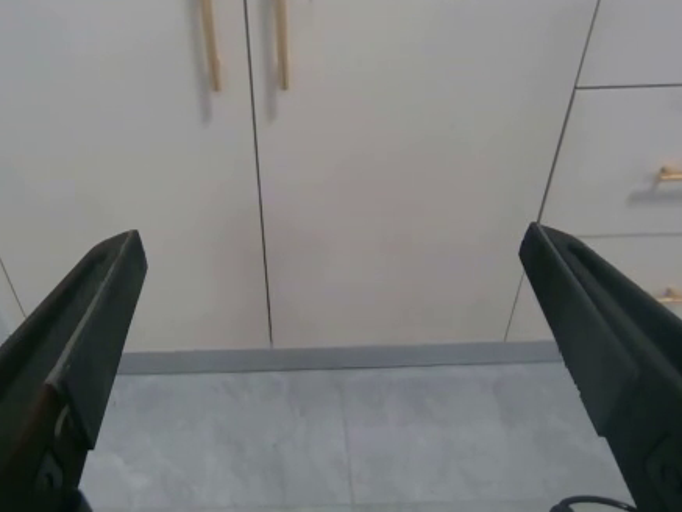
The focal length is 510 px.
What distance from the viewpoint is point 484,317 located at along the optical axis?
0.894 meters

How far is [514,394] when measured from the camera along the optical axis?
0.983m

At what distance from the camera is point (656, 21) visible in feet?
2.089

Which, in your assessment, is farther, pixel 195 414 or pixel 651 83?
pixel 195 414

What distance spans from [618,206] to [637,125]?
12.4cm

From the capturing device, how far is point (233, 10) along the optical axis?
0.579 meters

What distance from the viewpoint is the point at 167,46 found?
23.40 inches

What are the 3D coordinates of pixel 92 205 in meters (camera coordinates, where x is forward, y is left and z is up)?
(0.707, 0.355, 0.073)

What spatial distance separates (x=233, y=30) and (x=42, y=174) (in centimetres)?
33.1

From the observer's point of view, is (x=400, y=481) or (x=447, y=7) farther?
(x=400, y=481)

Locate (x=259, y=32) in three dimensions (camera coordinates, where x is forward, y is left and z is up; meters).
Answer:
(0.595, 0.095, 0.260)

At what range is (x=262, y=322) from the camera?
2.846 ft

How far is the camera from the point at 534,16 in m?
0.619

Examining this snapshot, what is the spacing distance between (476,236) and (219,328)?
0.447m

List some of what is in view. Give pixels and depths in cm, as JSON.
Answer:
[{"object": "double cabinet doors", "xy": [253, 152], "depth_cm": 68.3}]

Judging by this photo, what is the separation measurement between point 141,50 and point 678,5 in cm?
62.8

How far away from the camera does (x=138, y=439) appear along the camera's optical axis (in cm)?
88.7
